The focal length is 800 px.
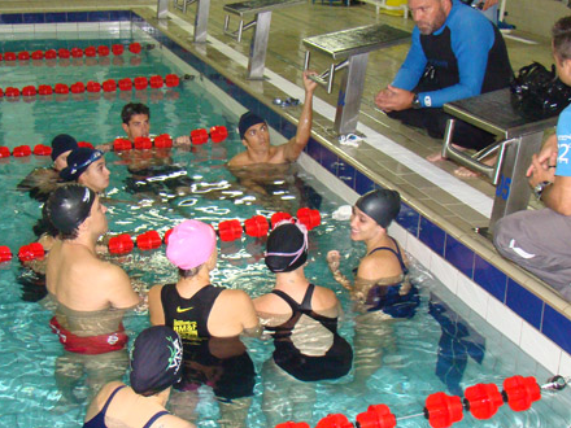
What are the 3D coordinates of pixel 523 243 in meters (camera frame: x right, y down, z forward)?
(1.09, 0.13, 3.69)

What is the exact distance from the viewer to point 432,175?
5432mm

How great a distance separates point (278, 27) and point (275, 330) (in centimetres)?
846

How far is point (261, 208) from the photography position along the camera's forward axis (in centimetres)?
611

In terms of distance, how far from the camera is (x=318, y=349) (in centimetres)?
383

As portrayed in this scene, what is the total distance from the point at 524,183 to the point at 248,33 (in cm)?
762

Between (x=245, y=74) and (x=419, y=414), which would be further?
(x=245, y=74)

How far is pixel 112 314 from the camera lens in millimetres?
4018

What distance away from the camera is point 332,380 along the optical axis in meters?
3.79

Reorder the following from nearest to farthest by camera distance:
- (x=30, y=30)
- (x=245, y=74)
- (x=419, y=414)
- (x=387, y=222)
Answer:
(x=419, y=414) → (x=387, y=222) → (x=245, y=74) → (x=30, y=30)

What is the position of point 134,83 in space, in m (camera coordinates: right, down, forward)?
(-1.85, -1.59, 9.78)

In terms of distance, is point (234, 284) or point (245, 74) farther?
point (245, 74)

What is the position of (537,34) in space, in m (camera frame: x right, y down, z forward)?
(3.40, -2.42, 10.92)

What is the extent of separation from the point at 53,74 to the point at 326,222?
20.2 feet

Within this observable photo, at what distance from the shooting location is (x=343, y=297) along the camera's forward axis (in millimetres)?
4598

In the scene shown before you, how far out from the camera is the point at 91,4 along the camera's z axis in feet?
46.9

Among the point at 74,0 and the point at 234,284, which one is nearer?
the point at 234,284

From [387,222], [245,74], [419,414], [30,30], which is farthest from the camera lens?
[30,30]

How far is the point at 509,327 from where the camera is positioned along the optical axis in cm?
410

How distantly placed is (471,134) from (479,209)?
124cm

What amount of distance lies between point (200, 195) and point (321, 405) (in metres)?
3.04

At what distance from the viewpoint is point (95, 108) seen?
29.4 feet

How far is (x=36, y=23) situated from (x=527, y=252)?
1137 centimetres
